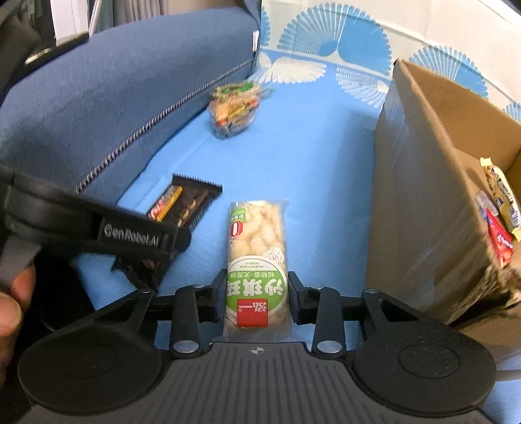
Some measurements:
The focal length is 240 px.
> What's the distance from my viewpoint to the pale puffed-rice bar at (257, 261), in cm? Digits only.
13.1
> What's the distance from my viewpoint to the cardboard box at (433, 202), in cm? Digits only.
9.7
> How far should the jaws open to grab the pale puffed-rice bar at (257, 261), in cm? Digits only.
3.2
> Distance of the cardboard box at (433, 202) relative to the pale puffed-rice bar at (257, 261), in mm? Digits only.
98
